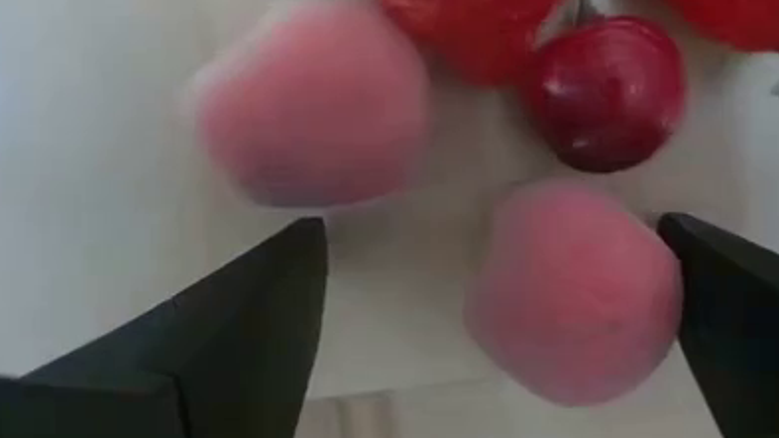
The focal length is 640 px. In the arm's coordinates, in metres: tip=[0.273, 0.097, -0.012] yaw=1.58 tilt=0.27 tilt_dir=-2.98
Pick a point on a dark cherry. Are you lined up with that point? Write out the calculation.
Dark cherry: pixel (609, 92)
Where the gripper would land: (493, 238)
Offset right in the picture ≈ 0.015 m
Offset up in the picture ≈ 0.025 m
Picture right, in the arm's axes = (cos(yaw), sin(yaw)) = (cos(1.58), sin(1.58)) = (-0.009, 1.000)
Picture up, in the arm's axes = (-sin(yaw), cos(yaw)) = (-1.000, -0.009)
Move = offset right × picture right + offset up × picture up = 0.015 × (-0.009, 1.000) + 0.025 × (-1.000, -0.009) = (-0.025, 0.015) m
Goal = tip + move = (0.273, 0.097) + (-0.025, 0.015) = (0.248, 0.112) m
Length of the move = √((-0.025)² + 0.015²) = 0.029 m
Lined up (within 0.02 m)? 0.029 ≥ 0.02, so no
